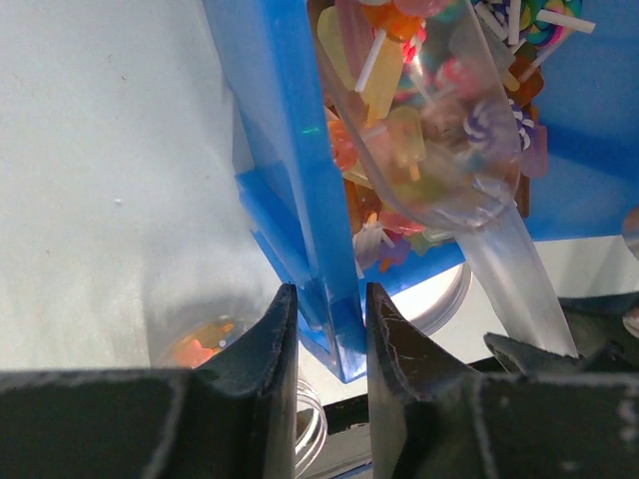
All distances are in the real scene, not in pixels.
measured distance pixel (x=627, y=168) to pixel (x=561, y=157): 3 cm.
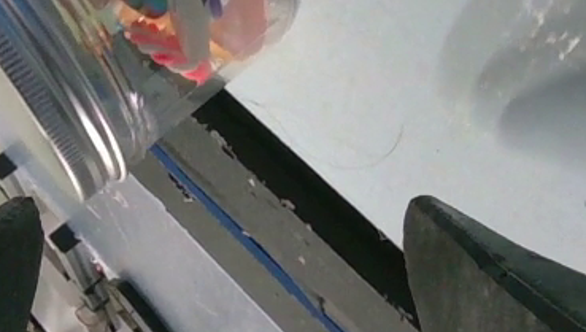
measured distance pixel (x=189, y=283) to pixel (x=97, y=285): 49 cm.
